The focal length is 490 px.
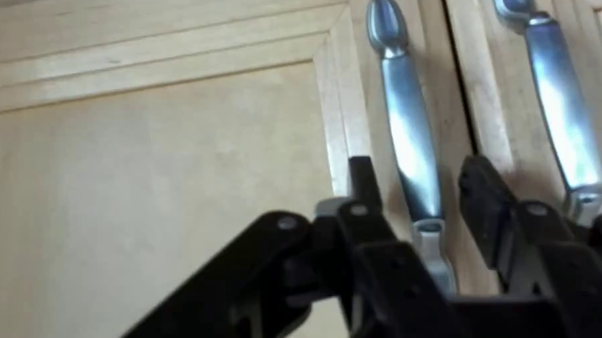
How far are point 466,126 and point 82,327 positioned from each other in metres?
0.17

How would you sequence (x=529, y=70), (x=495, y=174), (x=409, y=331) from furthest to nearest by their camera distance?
(x=529, y=70), (x=495, y=174), (x=409, y=331)

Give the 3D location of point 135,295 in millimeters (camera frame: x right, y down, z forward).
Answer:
(-66, 51, 203)

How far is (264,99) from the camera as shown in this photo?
0.20 metres

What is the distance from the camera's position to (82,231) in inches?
8.35

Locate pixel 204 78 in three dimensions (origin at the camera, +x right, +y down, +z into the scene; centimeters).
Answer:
(-4.0, -3.8, 20.8)

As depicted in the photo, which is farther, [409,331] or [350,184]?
[350,184]

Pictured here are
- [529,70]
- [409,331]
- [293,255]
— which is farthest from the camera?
[529,70]

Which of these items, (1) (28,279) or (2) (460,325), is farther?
(1) (28,279)

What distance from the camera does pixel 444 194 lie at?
6.82 inches

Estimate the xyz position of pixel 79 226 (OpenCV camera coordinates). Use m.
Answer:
(-0.092, 0.024, 0.213)

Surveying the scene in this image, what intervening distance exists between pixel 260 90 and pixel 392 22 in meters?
0.06

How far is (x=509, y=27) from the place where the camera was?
0.17 metres

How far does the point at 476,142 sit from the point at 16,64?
199 millimetres

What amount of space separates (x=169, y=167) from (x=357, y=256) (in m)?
0.13

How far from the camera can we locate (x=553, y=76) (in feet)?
0.49

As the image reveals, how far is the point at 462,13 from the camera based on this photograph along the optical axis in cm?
18.7

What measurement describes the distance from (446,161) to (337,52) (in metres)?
0.06

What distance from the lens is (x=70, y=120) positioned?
0.22 m

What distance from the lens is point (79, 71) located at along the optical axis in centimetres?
21.7

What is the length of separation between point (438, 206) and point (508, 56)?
0.210ft

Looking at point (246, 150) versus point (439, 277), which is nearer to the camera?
point (439, 277)

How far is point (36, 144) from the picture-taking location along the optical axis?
221 mm
